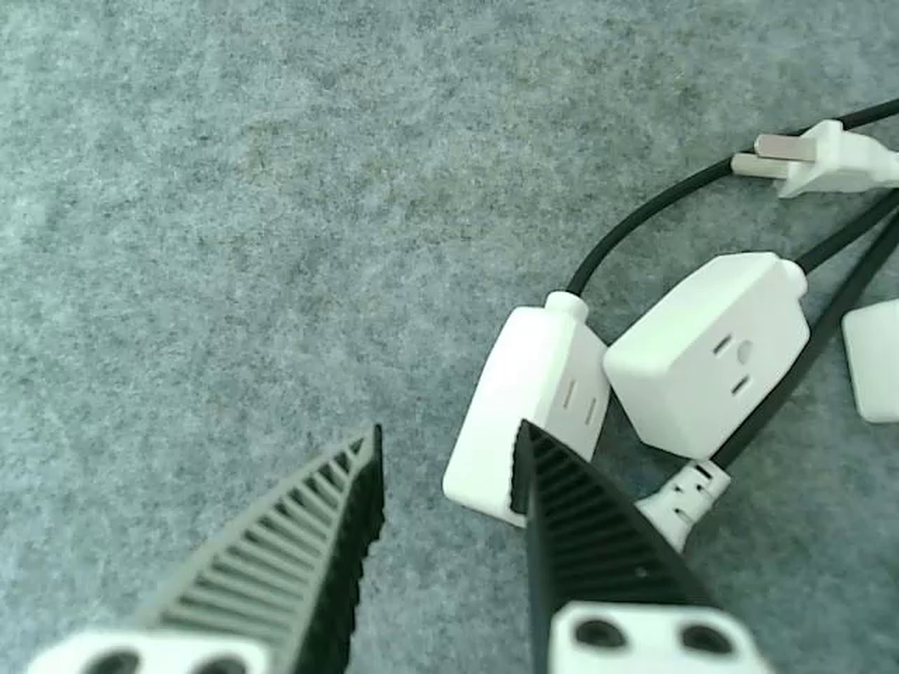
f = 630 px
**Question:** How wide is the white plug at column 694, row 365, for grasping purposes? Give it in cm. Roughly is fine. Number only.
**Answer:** 3

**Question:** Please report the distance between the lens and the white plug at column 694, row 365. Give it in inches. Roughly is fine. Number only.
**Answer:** 6

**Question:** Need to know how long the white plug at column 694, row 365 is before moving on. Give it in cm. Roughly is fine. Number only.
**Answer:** 6

